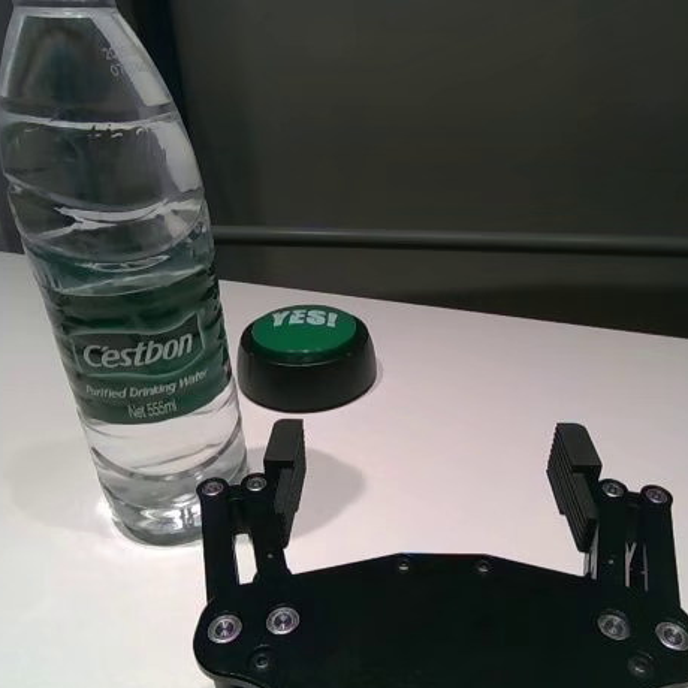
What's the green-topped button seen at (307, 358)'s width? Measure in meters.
Around 0.083 meters
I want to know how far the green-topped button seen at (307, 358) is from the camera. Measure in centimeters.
Around 33.7 centimeters
